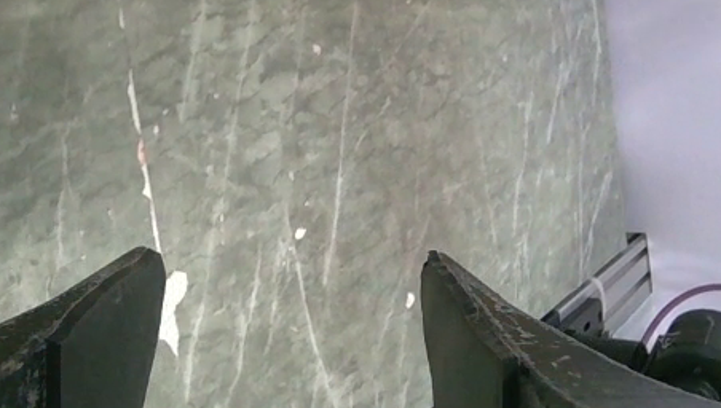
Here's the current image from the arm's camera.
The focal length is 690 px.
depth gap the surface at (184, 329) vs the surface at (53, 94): 4.6 cm
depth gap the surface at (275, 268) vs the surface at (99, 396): 22.2 cm
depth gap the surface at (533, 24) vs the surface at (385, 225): 17.7 cm
